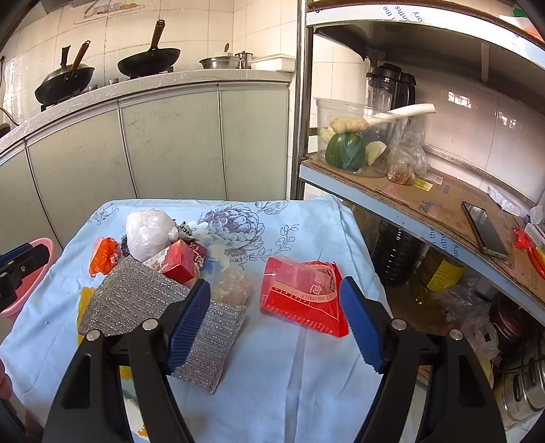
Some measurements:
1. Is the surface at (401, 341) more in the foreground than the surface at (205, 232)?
Yes
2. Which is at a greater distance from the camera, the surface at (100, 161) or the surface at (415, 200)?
surface at (100, 161)
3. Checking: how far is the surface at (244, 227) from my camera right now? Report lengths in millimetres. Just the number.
342
